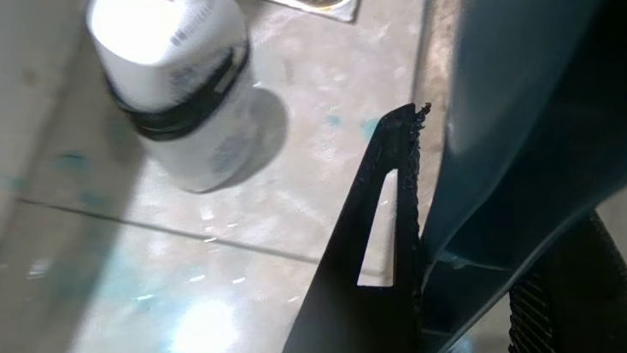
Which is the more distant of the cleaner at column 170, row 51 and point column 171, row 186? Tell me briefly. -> Point column 171, row 186 is deeper.
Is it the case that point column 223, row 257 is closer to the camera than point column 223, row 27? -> Nope
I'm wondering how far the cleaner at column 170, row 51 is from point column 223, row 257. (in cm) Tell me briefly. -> Somewhere around 23.2 centimeters.
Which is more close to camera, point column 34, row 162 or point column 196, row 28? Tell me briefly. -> Looks like point column 196, row 28.
